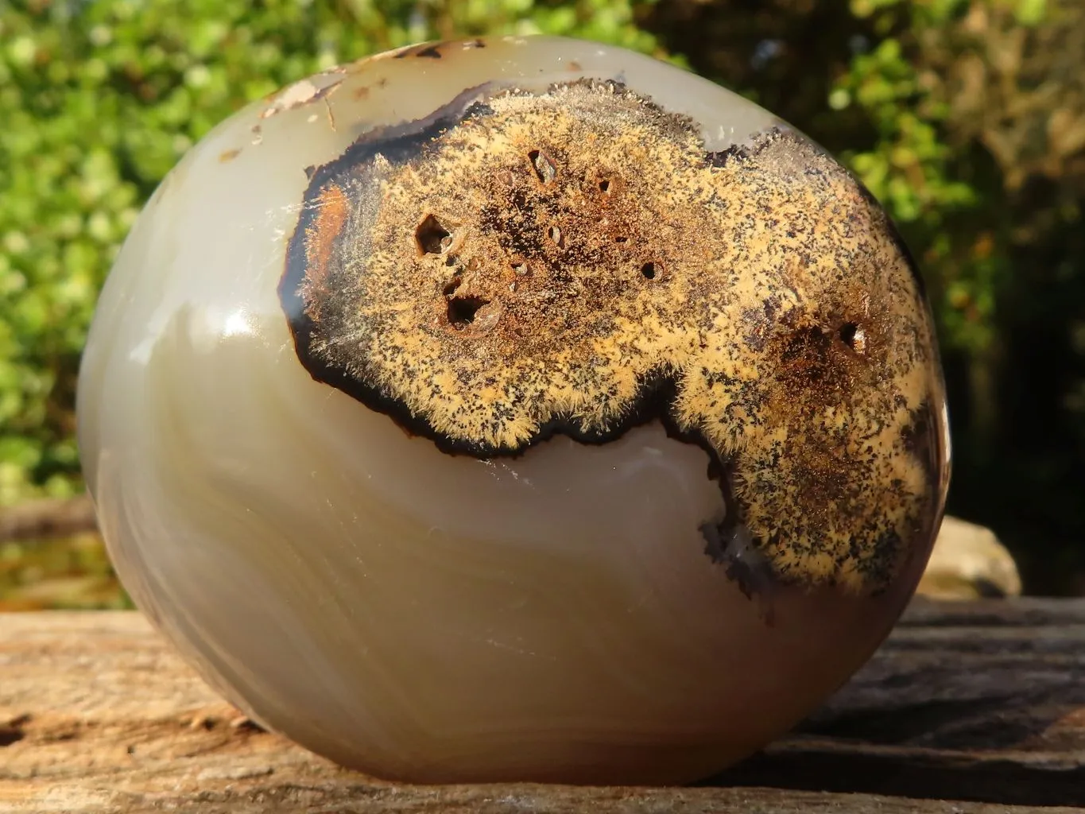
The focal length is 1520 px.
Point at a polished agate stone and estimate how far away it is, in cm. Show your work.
Position in the image: (514, 415)
Edges: (85, 369), (944, 467)
Span in the image = √((944 − 85)² + (467 − 369)²) = 865 px
True span ≈ 7.3 cm
Distance from the camera = focal length × true span / span in the image = 1520 × 7.3 / 865 = 12.8 cm
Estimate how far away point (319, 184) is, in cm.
12.9
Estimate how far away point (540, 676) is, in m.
0.129
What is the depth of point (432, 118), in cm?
13.1
